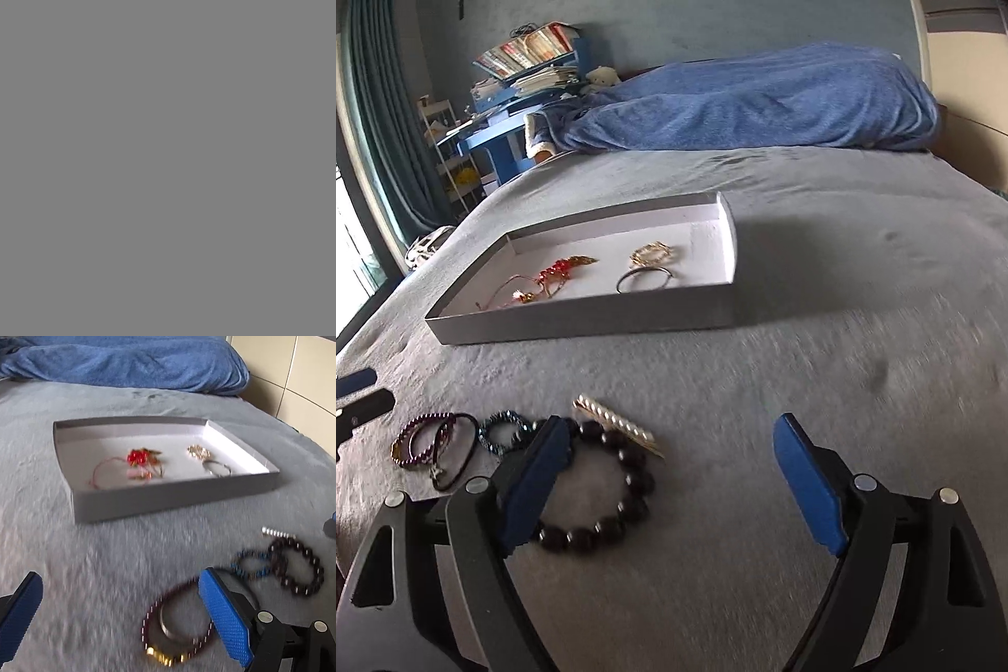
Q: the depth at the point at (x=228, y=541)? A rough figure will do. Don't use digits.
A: Twenty-one centimetres
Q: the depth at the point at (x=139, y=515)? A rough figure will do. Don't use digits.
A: Twenty-one centimetres
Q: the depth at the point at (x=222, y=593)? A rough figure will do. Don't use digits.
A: Nine centimetres
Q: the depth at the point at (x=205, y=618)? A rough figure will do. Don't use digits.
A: Fourteen centimetres
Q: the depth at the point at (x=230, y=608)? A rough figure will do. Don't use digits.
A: Eight centimetres
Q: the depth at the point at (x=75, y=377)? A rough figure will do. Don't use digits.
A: Seventy-seven centimetres
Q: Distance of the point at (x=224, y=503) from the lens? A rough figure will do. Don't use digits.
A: Twenty-six centimetres
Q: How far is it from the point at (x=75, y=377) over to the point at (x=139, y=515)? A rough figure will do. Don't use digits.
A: Eighty-seven centimetres
